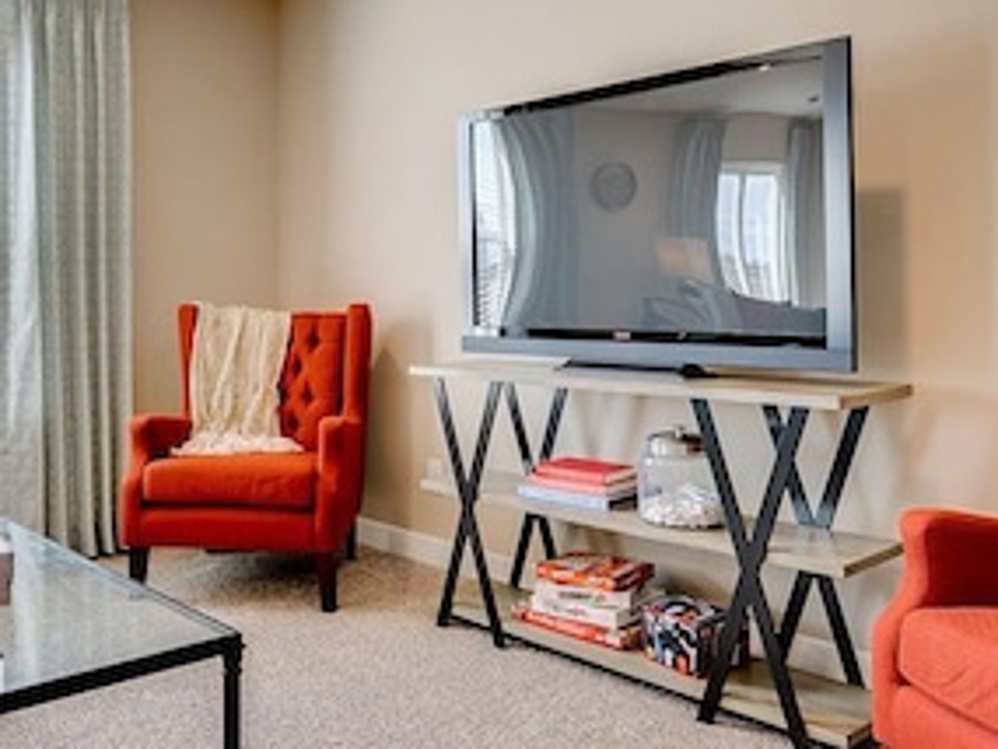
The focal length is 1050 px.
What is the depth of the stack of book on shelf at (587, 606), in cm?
295.9
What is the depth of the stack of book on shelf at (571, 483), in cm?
296.5
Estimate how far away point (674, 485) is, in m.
2.867
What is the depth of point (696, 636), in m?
2.714
